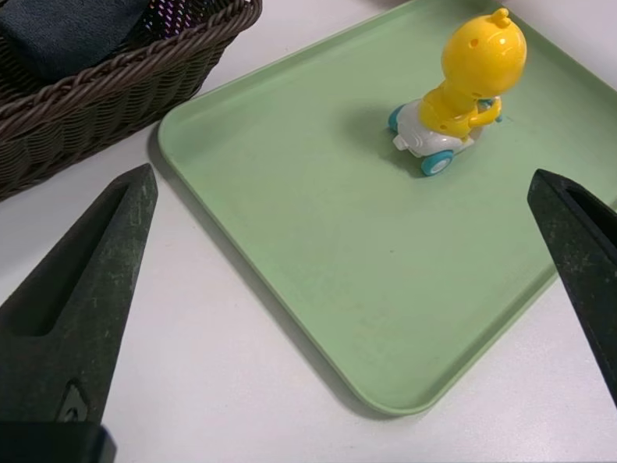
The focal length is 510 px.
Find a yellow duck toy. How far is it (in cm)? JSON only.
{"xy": [439, 122], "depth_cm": 36.2}
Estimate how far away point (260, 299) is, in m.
0.320
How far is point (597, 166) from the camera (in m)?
0.424
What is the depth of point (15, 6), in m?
0.325
